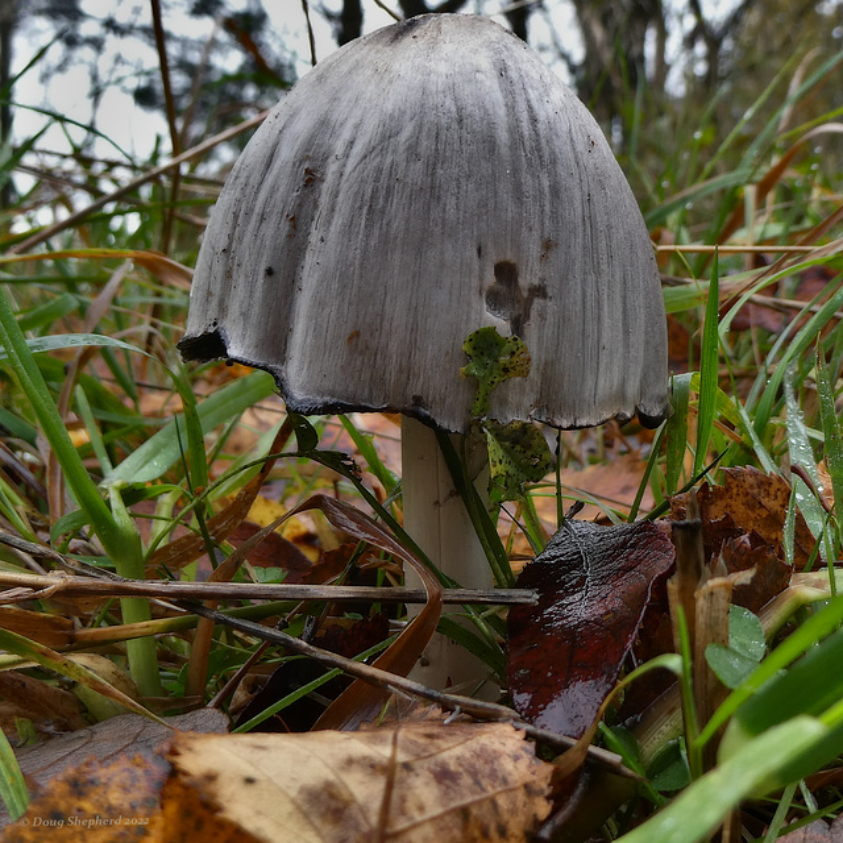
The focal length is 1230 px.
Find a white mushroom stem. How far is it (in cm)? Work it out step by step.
Pixel: (443, 548)
Endpoints: (424, 424), (461, 688)
Apparent span = √((461 − 424)² + (688 − 424)²) = 267 px
Real span ≈ 4.0 cm
Depth = focal length × real span ÷ apparent span = 1230 × 4.0 ÷ 267 = 18.4 cm
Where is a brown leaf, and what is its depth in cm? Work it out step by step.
Pixel: (405, 643)
Endpoints: (368, 516), (376, 714)
Apparent span = √((376 − 368)² + (714 − 516)²) = 198 px
Real span ≈ 2.5 cm
Depth = focal length × real span ÷ apparent span = 1230 × 2.5 ÷ 198 = 15.5 cm
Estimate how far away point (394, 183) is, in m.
0.16
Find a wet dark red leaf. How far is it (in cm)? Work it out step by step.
Pixel: (582, 619)
Endpoints: (532, 722), (627, 524)
Apparent span = √((627 − 532)² + (722 − 524)²) = 220 px
Real span ≈ 2.8 cm
Depth = focal length × real span ÷ apparent span = 1230 × 2.8 ÷ 220 = 15.7 cm
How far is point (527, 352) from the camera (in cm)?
15.2
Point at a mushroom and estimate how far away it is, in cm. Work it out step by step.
Pixel: (432, 252)
Endpoints: (290, 94), (585, 426)
Apparent span = √((585 − 290)² + (426 − 94)²) = 444 px
Real span ≈ 5.8 cm
Depth = focal length × real span ÷ apparent span = 1230 × 5.8 ÷ 444 = 16.1 cm
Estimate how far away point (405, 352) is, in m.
0.15
